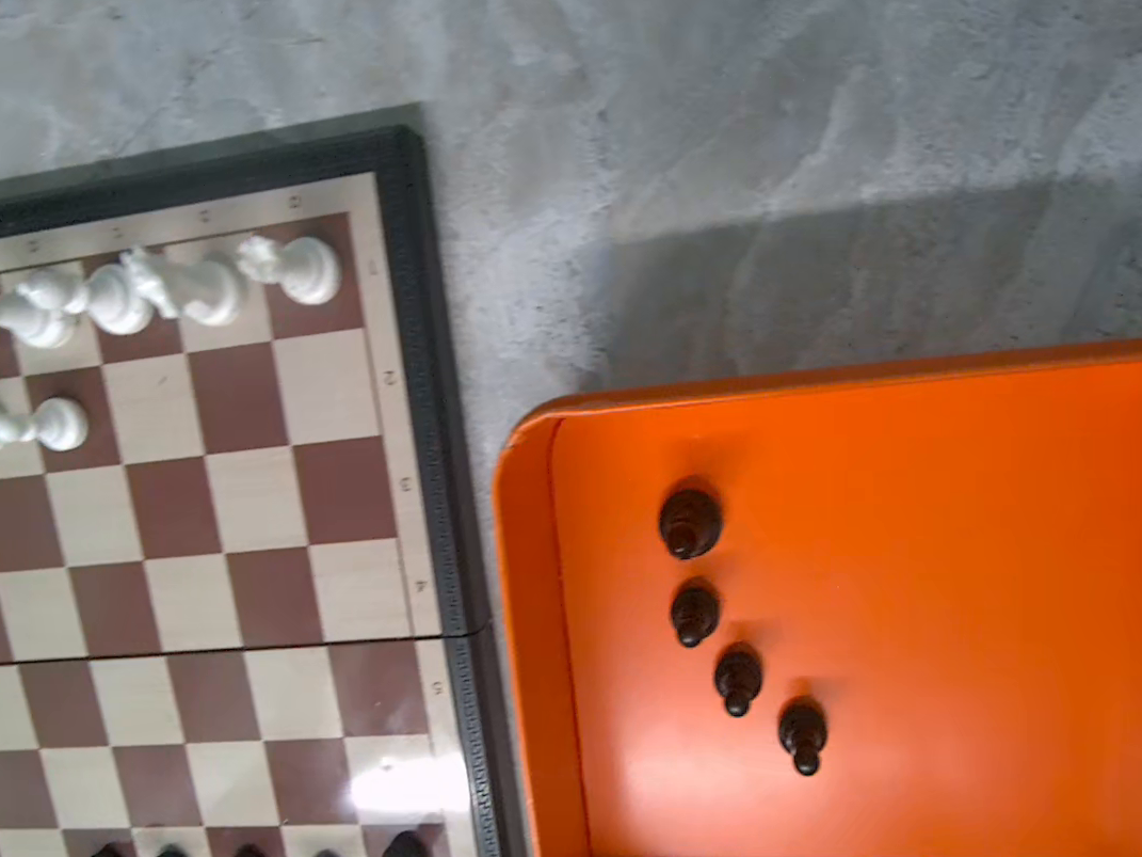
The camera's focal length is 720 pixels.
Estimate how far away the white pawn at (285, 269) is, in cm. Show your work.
Physical span ≈ 2.8 cm
Edges: (239, 268), (341, 272)
Apparent span = √((341 − 239)² + (272 − 268)²) = 102 px
Depth = focal length × physical span ÷ apparent span = 720 × 2.8 ÷ 102 = 19.8 cm
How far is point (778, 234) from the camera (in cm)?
21.1
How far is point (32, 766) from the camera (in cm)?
27.0
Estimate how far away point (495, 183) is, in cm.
22.1
